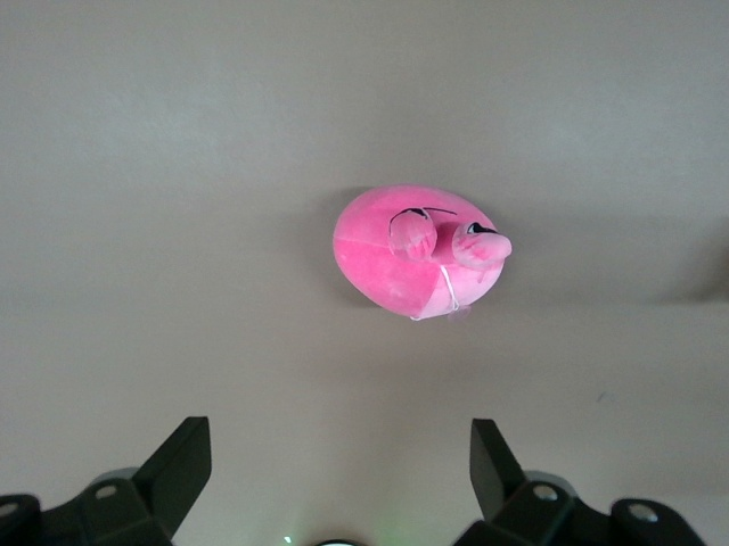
Depth check: which is nearer the camera, the surface at <152, 357> or the surface at <493, 425>?
The surface at <493, 425>.
From this vantage point, how far off is the surface at <447, 27> (mm)?
514mm.
how far between the surface at <694, 183> and the surface at <417, 333>
Answer in mm.
415mm.
Let me know the depth of the surface at <694, 183>. Answer in mm.
575mm.
